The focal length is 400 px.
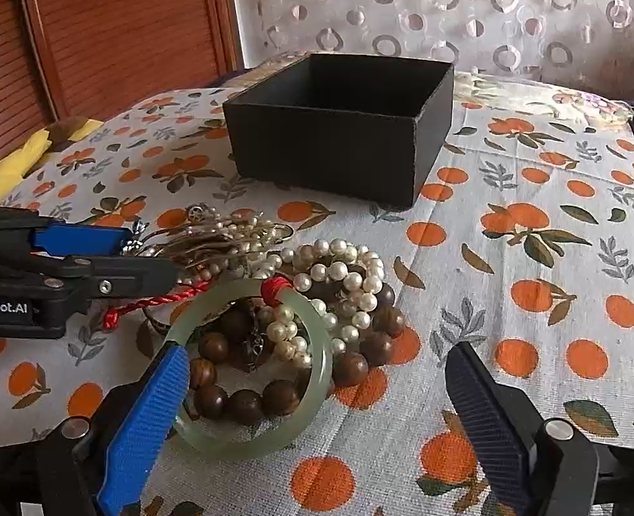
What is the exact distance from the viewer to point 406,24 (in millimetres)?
1809

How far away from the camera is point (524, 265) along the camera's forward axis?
18.6 centimetres

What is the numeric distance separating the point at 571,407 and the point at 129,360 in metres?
0.19

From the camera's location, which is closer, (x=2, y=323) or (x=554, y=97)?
(x=2, y=323)

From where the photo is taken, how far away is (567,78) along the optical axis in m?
1.62

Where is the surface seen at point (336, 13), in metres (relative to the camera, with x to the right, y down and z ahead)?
(0.107, -1.349, 1.901)

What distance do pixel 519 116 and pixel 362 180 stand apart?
20.2cm

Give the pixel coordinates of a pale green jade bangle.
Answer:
(249, 365)

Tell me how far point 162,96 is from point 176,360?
0.47 m

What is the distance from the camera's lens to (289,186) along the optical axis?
26.1 centimetres

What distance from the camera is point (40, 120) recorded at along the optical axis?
0.75m

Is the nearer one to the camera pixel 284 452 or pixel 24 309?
pixel 24 309

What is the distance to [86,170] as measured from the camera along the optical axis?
332 mm

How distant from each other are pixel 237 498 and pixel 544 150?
30.8 cm

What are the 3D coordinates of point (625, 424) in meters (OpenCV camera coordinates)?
(0.123, 0.068, 0.113)

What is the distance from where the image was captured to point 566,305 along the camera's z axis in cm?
16.2

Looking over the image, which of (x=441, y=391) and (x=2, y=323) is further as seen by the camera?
(x=441, y=391)

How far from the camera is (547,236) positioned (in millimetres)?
200
